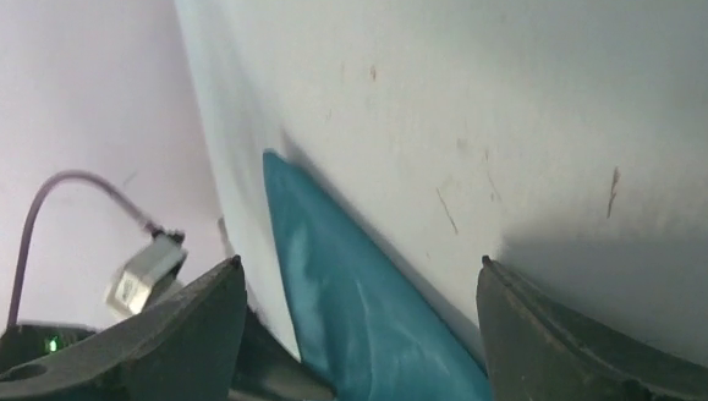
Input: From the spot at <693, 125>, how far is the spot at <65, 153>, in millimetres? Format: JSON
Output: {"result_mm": 804}
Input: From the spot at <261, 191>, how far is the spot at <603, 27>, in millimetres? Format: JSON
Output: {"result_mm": 381}
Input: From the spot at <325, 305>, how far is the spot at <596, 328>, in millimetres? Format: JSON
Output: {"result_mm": 245}
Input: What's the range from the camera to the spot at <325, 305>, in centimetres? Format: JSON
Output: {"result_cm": 32.7}
